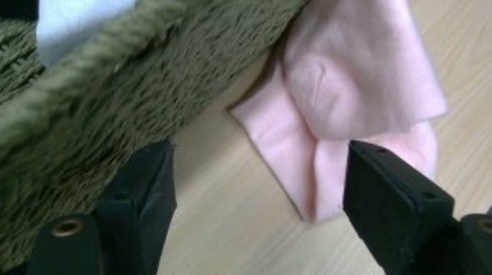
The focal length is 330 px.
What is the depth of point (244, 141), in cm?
18.6
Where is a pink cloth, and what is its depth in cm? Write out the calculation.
Position in the image: (354, 106)
Opposite edges: (244, 126), (428, 56)
Apparent span = √((428 - 244)² + (126 - 56)²) = 197 px
Actual span ≈ 9.3 cm
Depth = focal length · actual span / apparent span = 330 · 9.3 / 197 = 15.6 cm
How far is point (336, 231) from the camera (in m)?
0.188
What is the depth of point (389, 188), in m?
0.077
